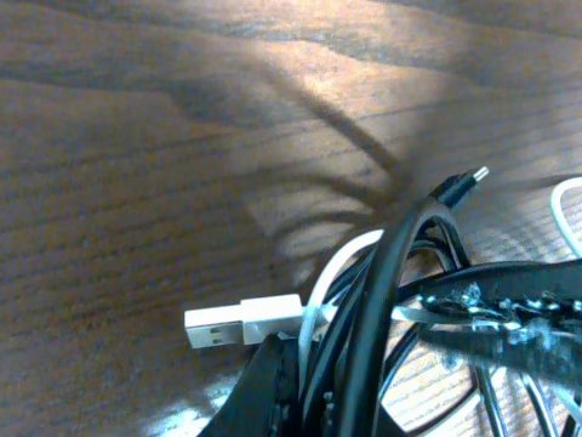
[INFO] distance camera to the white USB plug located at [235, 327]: 91 millimetres
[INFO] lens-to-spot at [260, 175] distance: 101 millimetres
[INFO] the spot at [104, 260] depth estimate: 87 millimetres
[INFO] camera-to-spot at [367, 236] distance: 112 millimetres
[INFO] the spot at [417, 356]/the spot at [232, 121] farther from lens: the spot at [417, 356]
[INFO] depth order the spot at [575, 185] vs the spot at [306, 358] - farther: the spot at [575, 185]
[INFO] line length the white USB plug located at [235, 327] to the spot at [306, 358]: 18 millimetres
